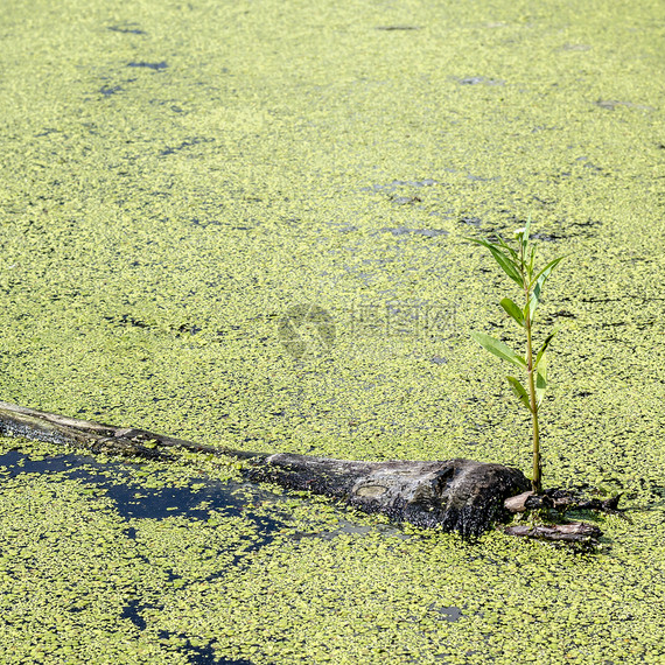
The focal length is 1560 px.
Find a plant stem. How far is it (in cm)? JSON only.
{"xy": [533, 403], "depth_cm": 221.9}
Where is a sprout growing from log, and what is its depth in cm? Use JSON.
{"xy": [523, 317], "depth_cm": 223.6}
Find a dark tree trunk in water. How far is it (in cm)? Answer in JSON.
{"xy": [405, 488], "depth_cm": 221.7}
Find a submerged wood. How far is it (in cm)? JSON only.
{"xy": [319, 475], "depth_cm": 227.7}
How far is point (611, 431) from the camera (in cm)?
240.8
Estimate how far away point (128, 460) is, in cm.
236.5
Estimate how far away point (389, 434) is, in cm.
241.8
